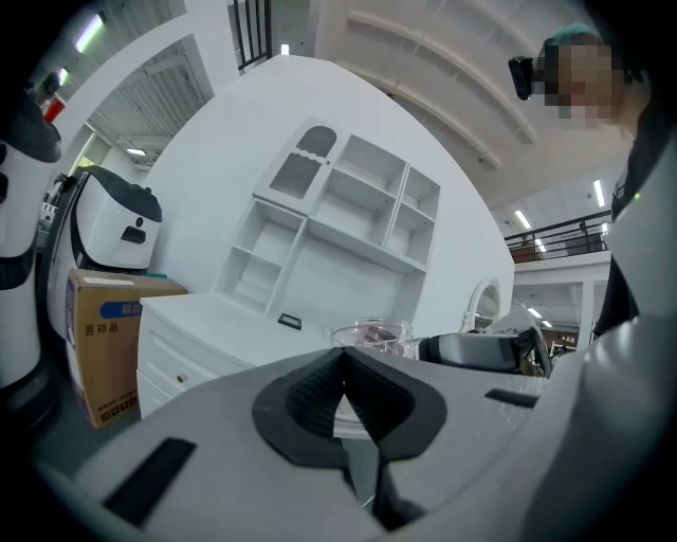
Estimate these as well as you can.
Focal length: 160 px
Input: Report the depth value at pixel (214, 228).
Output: 33.6 inches
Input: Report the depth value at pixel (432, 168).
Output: 49.2 inches
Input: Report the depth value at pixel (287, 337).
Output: 22.3 inches
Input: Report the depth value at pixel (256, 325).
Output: 21.5 inches
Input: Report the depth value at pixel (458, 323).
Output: 46.6 inches
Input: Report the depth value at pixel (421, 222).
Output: 37.2 inches
